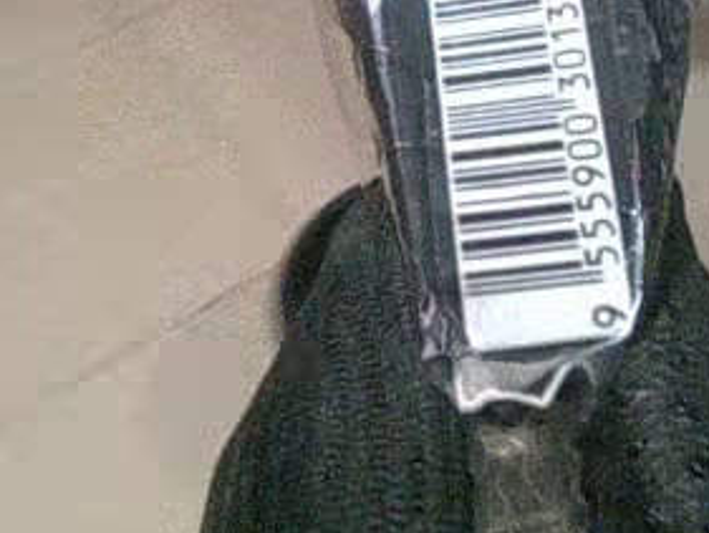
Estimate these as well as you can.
- the surface at (513, 170) depth value: 0.066 m
- the surface at (510, 49) range from camera: 0.067 m
- the surface at (634, 453) to the surface at (510, 49) straight line: 0.027 m
- the surface at (278, 435) observed depth: 0.068 m
- the surface at (483, 407) to the surface at (432, 8) straight line: 0.027 m
- depth to the surface at (634, 453): 0.062 m
